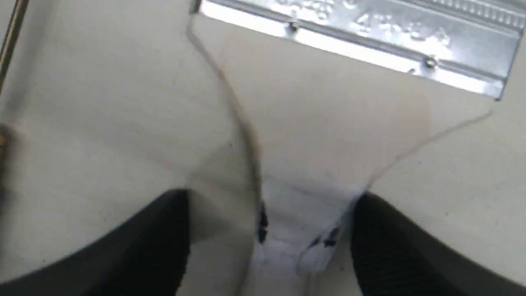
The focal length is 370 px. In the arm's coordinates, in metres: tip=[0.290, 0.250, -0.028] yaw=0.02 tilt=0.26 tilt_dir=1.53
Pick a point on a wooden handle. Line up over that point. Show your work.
Wooden handle: pixel (288, 230)
Where the gripper would land: (269, 219)
Gap right in the image ≈ 0.006 m
Gap up in the image ≈ -0.001 m
Image right, in the arm's axes = (cos(yaw), sin(yaw)) = (cos(0.02), sin(0.02)) = (1.000, 0.020)
Image up, in the arm's axes = (-sin(yaw), cos(yaw)) = (-0.020, 1.000)
Move = gap right × image right + gap up × image up = 0.006 × (1.000, 0.020) + (-0.001) × (-0.020, 1.000) = (0.006, -0.001) m
New position = tip + move = (0.290, 0.250) + (0.006, -0.001) = (0.296, 0.249) m
Distance to move = √(0.006² + (-0.001)²) = 0.006 m
Lined up before moving (within 0.02 m)? 0.006 < 0.02, so yes
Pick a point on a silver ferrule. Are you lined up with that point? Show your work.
Silver ferrule: pixel (370, 45)
Where the gripper would land: (269, 219)
Gap right in the image ≈ 0.028 m
Gap up in the image ≈ 0.056 m
Image right, in the arm's axes = (cos(yaw), sin(yaw)) = (cos(0.02), sin(0.02)) = (1.000, 0.020)
Image up, in the arm's axes = (-sin(yaw), cos(yaw)) = (-0.020, 1.000)
Move = gap right × image right + gap up × image up = 0.028 × (1.000, 0.020) + 0.056 × (-0.020, 1.000) = (0.027, 0.057) m
New position = tip + move = (0.290, 0.250) + (0.027, 0.057) = (0.317, 0.307) m
Distance to move = √(0.027² + 0.057²) = 0.063 m
Lined up (within 0.02 m)? 0.063 ≥ 0.02, so no
